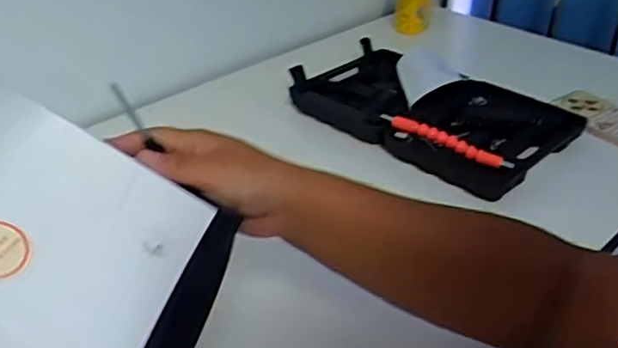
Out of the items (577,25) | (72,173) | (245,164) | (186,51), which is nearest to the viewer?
(72,173)

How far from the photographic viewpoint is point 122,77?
128.1 cm

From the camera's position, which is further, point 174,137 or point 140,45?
point 140,45

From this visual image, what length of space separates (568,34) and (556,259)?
31.54 inches

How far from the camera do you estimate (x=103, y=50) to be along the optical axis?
46.42 inches

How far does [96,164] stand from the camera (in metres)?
0.362

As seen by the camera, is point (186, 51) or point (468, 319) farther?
point (186, 51)

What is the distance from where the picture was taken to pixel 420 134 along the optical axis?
0.763 m

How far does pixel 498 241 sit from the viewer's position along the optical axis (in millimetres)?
454

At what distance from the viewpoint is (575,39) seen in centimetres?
112.8

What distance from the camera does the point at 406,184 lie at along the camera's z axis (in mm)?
752

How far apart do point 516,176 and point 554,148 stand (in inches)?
3.40

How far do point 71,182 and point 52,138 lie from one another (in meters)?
0.027

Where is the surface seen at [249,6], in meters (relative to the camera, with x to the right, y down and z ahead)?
(-0.106, -0.300, 1.102)

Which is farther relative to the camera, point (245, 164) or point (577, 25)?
point (577, 25)

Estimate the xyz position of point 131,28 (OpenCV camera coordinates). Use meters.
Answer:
(-0.330, -0.269, 1.141)

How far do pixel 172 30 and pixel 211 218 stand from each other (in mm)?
797

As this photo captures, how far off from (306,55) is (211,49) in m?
0.220

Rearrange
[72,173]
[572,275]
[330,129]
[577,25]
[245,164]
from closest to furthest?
[72,173], [245,164], [572,275], [330,129], [577,25]

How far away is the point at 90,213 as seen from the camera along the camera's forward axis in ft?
1.168

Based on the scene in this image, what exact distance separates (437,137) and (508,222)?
11.55 inches

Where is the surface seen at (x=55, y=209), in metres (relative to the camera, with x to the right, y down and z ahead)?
(-0.143, 0.020, 0.347)

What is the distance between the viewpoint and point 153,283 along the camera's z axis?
0.360 meters
